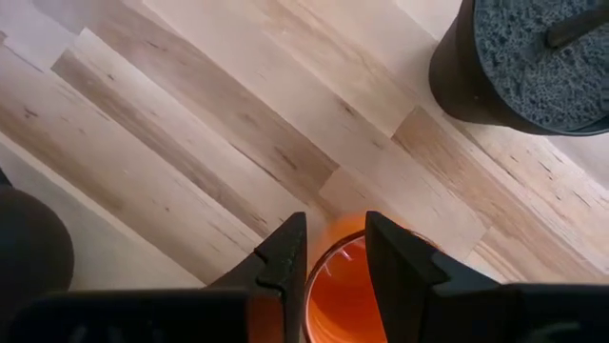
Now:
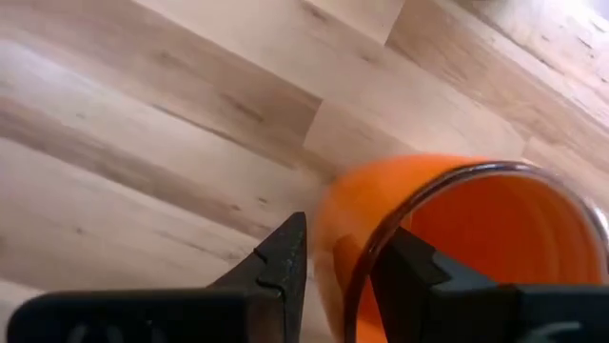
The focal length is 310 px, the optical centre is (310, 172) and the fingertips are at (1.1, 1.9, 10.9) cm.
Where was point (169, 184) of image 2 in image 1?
[227, 195]
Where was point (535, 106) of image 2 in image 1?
[497, 204]
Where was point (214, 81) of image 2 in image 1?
[272, 138]
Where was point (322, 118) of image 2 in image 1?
[336, 177]
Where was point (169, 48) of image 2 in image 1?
[250, 112]
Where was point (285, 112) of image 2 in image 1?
[312, 168]
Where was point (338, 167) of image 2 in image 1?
[338, 211]
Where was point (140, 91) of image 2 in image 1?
[226, 134]
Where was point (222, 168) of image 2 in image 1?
[262, 193]
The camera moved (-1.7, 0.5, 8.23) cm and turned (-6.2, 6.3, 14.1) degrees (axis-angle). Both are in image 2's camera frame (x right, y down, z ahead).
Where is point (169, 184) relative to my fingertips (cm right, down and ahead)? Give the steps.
Match in image 1: (227, 195)
Lens distortion: small
With the camera's turn undone = (227, 195) rotated by (6.2, -6.3, -14.1) degrees = (194, 186)
Shift in x = 194 − 169 = 25 px
Pixels from centre = 194 − 310 = -116 px
Depth = (focal length × move right − pixels from centre × move ahead) ÷ shift = (310 × (-1.7) − (-116) × 8.23) ÷ 25 = (-527 − (-954.68)) ÷ 25 = 427.68 ÷ 25 = 17.1 cm
Right of the camera = (x − centre x) × depth ÷ focal length = (169 − 310) × 17.1 ÷ 310 = -7.8 cm
Down from the camera = (y − centre y) × depth ÷ focal length = (184 − 172) × 17.1 ÷ 310 = 0.7 cm
From the fingertips = (right, down, depth) − fingertips = (-7.8, 0.7, 17.1) − (1.1, 1.9, 10.9) = (-8.9, -1.2, 6.2) cm
Between the fingers? no
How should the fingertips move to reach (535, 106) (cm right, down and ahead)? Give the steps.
Match in image 1: (497, 204)
Lens distortion: small
With the camera's turn undone = (497, 204) rotated by (6.2, -6.3, -14.1) degrees = (452, 130)
Shift in x = 452 − 535 = -83 px
Pixels from centre = 452 − 310 = 142 px
Depth = (focal length × move right − pixels from centre × move ahead) ÷ shift = (310 × (-1.7) − 142 × 8.23) ÷ (-83) = (-527 − 1168.66) ÷ (-83) = -1695.66 ÷ (-83) = 20.4 cm
Right of the camera ≈ 14.9 cm
Down from the camera ≈ -4.5 cm
From the fingertips = (right, down, depth) − fingertips = (14.9, -4.5, 20.4) − (1.1, 1.9, 10.9) = (13.8, -6.4, 9.5) cm
Between the fingers? no
